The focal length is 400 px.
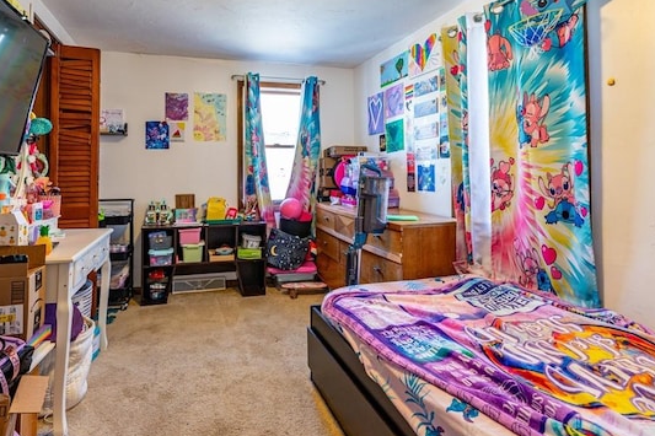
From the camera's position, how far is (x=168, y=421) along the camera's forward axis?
1.84 metres

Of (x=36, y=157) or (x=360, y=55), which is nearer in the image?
(x=36, y=157)

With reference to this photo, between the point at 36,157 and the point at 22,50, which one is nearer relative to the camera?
the point at 22,50

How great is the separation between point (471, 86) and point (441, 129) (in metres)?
0.52

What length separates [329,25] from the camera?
3.06 metres

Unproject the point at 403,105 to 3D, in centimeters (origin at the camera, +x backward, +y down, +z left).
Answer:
(-339, -97, -65)

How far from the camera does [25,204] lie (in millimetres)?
2036

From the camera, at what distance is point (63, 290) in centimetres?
167

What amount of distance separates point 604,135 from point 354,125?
9.22ft

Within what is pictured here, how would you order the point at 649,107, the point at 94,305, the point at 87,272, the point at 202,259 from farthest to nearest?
the point at 202,259
the point at 94,305
the point at 87,272
the point at 649,107

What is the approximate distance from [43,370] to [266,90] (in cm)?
312

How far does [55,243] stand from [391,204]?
7.80 feet

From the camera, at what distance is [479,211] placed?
7.95 ft

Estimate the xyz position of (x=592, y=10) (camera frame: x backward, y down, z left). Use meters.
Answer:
(-1.85, -0.97, -1.24)

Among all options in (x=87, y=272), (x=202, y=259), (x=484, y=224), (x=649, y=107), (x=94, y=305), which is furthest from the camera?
(x=202, y=259)

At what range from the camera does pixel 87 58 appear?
2.80m

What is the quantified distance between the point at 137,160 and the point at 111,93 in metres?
0.65

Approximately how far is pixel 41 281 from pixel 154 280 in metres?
2.03

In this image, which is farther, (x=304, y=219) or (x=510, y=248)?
(x=304, y=219)

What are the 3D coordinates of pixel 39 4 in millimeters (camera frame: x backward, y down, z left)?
(-2606, -1420, 1908)

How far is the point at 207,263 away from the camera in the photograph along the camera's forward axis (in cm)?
377

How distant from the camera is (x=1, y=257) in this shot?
142 centimetres

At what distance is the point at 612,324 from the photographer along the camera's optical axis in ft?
5.20
